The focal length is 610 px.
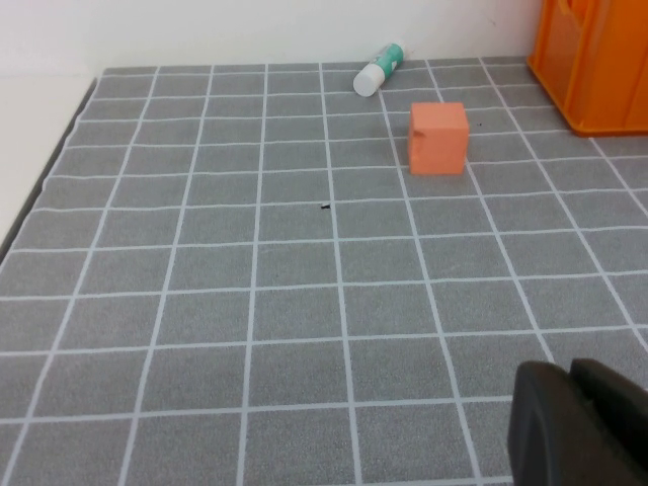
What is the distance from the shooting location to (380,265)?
1.183ft

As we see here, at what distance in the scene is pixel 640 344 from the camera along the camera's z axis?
1.014 ft

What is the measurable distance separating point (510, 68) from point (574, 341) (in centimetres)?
33.8

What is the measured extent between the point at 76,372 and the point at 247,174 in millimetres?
191

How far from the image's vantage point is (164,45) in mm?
584

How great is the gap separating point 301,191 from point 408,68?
22.3cm

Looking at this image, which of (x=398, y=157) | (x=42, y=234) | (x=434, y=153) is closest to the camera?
(x=42, y=234)

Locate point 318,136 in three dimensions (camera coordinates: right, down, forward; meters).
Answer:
(-0.002, -0.091, 0.482)

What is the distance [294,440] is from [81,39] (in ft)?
1.548

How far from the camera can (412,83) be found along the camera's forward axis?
0.551 m

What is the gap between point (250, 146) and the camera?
47.2 cm

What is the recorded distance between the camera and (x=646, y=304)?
1.086ft

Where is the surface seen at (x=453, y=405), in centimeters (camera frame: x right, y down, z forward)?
(6.1, 7.1, 28.4)

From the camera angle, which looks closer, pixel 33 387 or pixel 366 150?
pixel 33 387

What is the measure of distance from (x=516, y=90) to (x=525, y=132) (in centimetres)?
7.2

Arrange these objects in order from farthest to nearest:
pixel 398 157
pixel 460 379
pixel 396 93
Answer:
pixel 396 93
pixel 398 157
pixel 460 379

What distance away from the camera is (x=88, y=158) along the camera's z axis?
46.4cm

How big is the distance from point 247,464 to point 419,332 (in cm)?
11.1

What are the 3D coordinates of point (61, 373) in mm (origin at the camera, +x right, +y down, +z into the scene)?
(-128, 60, 304)

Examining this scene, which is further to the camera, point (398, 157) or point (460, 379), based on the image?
point (398, 157)

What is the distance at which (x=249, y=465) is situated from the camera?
0.862ft

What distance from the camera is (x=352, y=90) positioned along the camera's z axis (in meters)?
0.543

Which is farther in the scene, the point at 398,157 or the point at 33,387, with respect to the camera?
the point at 398,157
